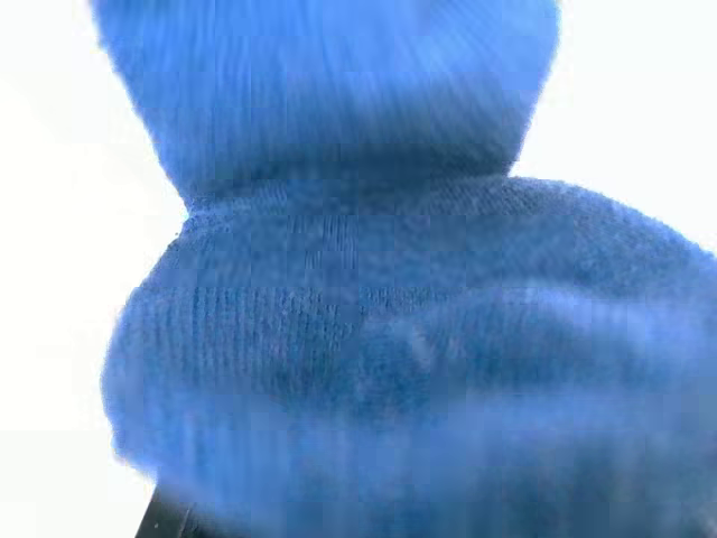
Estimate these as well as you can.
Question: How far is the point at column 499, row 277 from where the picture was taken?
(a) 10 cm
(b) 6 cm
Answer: (b)

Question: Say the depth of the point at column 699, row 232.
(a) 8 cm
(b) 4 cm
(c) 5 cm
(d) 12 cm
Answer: (d)

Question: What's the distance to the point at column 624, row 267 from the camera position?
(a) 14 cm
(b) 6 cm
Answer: (b)

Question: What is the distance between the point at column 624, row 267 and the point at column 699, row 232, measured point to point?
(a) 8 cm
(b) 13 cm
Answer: (a)

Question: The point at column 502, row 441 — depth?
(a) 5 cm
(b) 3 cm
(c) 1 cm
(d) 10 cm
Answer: (a)

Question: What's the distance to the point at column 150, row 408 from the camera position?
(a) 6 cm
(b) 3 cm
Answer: (a)

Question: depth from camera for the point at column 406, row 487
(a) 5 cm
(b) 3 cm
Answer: (a)

